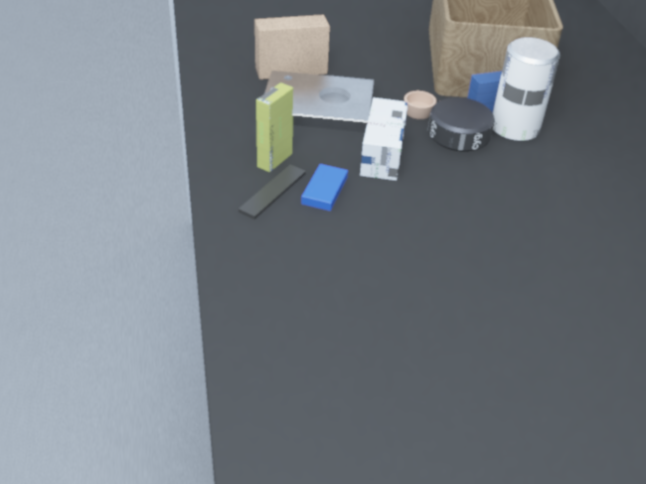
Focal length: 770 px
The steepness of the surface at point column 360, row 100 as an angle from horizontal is 0 deg.
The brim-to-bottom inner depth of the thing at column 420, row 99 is 15 millimeters.
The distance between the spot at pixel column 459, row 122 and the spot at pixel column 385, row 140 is 124 millimeters.
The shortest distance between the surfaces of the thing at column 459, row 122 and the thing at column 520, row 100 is 6 millimeters.
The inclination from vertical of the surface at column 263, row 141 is 0 deg.
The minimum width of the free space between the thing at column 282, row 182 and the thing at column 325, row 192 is 15 millimeters.
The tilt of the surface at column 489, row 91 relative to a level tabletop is 90 deg.
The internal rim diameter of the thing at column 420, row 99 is 38 millimeters.
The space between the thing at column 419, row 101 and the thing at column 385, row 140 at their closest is 41 millimeters.
